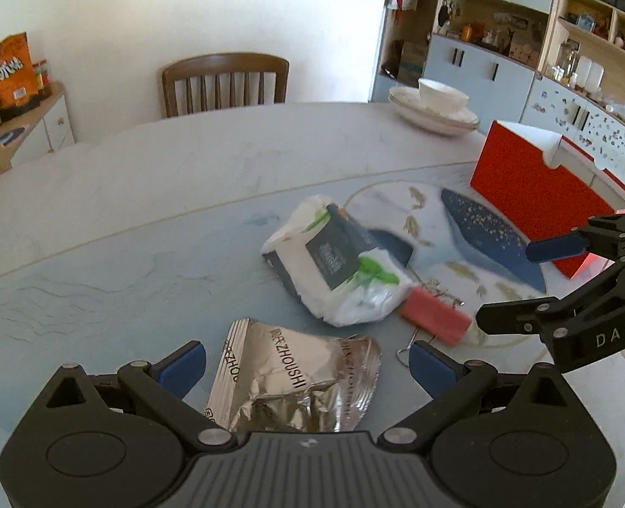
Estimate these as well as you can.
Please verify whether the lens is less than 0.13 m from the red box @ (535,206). No
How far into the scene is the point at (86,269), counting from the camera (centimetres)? 24 cm
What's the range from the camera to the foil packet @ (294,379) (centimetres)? 15 cm
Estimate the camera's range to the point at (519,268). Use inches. 12 in
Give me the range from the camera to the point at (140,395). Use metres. 0.07 m
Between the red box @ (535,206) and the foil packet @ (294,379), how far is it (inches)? 14 in
